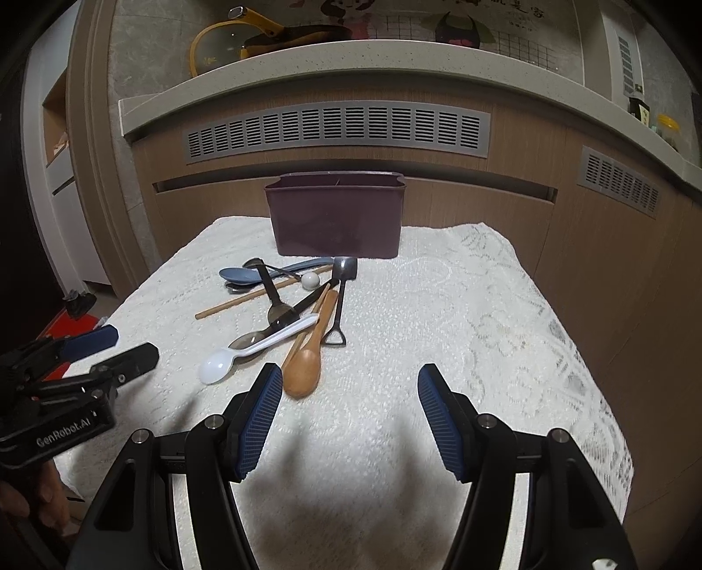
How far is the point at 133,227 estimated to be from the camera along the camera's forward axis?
0.52m

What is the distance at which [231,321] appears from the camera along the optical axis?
0.921ft

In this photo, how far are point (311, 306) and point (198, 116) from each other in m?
0.47

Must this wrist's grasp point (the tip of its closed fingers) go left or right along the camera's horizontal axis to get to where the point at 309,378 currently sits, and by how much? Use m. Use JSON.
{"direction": "left", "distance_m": 0.035}

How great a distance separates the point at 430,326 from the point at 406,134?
31.0 centimetres

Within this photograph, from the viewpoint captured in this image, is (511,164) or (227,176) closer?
(511,164)

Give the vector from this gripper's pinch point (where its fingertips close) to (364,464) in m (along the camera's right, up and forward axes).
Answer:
(0.008, -0.080, 0.034)

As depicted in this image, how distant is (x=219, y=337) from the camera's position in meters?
0.26

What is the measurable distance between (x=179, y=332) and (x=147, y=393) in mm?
87

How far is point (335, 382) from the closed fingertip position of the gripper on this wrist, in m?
0.10

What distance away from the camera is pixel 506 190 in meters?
0.40

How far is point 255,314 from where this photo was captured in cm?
29.1

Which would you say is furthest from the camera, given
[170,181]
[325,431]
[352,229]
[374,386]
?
[170,181]

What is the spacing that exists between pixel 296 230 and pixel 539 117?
445 millimetres

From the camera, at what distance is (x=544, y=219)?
0.40 metres

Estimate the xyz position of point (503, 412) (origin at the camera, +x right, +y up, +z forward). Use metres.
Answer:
(0.124, -0.095, 0.182)

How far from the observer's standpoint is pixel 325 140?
401 millimetres

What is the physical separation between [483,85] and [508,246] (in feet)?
0.90

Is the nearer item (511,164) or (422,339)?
(422,339)

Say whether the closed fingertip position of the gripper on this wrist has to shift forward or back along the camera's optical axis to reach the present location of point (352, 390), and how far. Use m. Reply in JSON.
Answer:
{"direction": "forward", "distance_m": 0.084}

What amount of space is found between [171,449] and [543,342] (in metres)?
0.30

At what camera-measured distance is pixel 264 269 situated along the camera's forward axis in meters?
0.35

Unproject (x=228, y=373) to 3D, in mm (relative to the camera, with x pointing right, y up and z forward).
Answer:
(-113, -71, 225)

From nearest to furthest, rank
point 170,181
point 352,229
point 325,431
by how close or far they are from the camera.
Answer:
point 325,431, point 352,229, point 170,181

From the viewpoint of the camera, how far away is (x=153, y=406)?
7.39 inches

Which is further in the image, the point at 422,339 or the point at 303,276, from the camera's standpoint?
the point at 303,276

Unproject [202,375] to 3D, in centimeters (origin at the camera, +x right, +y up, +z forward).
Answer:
(-13.8, -7.2, 21.7)
